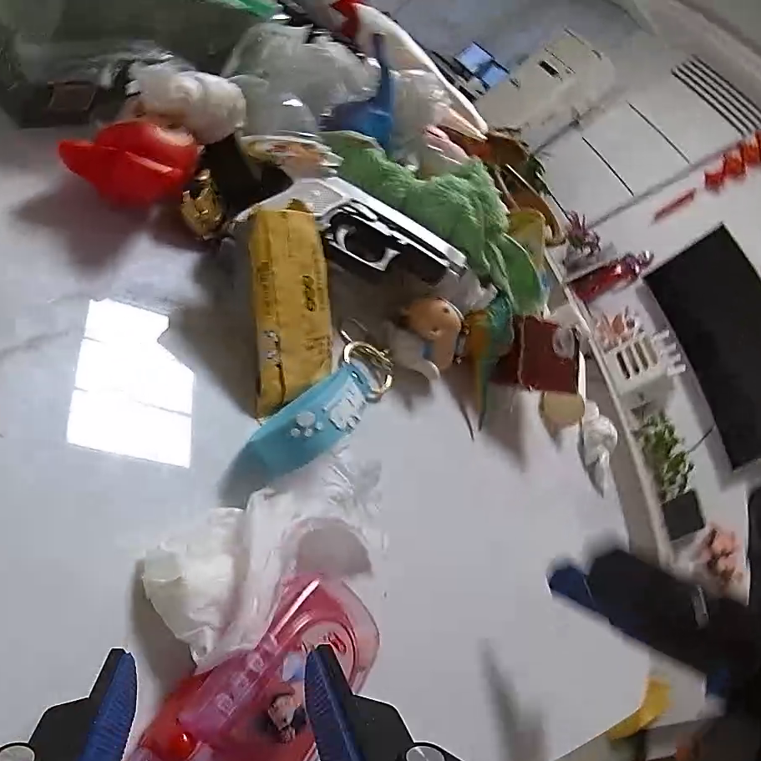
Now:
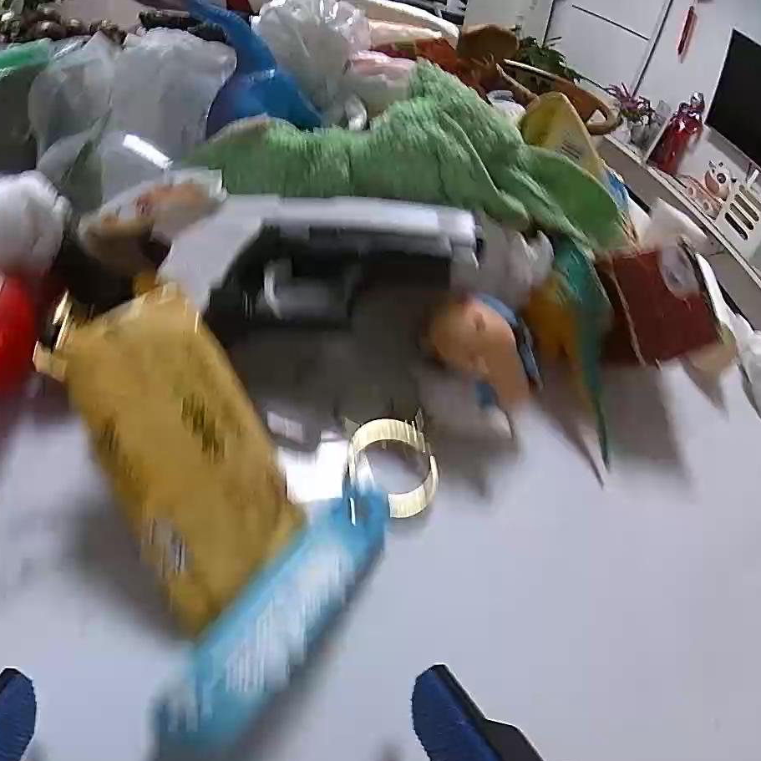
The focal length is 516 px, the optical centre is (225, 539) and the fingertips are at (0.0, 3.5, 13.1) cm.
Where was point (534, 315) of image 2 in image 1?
[464, 326]
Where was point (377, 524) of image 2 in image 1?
[365, 388]
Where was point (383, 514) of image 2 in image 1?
[367, 385]
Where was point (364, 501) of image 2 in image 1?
[360, 378]
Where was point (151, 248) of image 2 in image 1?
[274, 175]
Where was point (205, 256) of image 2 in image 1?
[316, 200]
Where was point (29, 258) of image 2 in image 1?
[207, 135]
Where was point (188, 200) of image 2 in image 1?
[314, 161]
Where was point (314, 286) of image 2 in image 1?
[364, 248]
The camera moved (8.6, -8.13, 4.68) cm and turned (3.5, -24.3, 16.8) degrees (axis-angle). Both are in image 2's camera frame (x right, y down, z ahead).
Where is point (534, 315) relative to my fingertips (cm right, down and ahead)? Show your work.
Same point in image 1: (464, 326)
Lens distortion: too large to triangulate
Depth ≈ 15.7 cm
Right of the camera ≈ 11.8 cm
Down from the camera ≈ -8.5 cm
Offset = (right, down, depth) - fingertips = (11.8, -8.5, 15.7) - (0.0, 3.5, 13.1) = (11.8, -12.0, 2.6) cm
Between the fingers? no
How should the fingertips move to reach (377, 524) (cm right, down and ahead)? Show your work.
Same point in image 1: (365, 388)
Lens distortion: too large to triangulate
Depth ≈ 13.8 cm
Right of the camera = (x - centre x) * depth / focal length = (377 - 225) * 13.8 / 516 = 4.1 cm
Down from the camera = (y - centre y) * depth / focal length = (524 - 539) * 13.8 / 516 = -0.4 cm
Offset = (right, down, depth) - fingertips = (4.1, -0.4, 13.8) - (0.0, 3.5, 13.1) = (4.1, -3.9, 0.7) cm
Between the fingers? no
